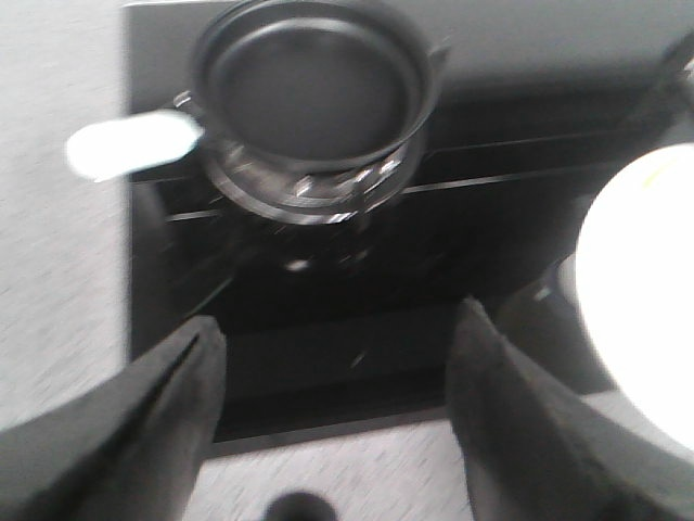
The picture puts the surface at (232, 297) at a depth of 14.4 inches.
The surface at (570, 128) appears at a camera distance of 17.7 inches.
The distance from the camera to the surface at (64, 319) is 14.0 inches.
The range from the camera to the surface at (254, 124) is 13.7 inches.
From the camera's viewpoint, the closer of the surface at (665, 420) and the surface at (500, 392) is the surface at (500, 392).
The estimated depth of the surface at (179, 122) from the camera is 11.9 inches.
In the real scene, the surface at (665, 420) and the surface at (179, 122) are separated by 11.7 inches, point to point.
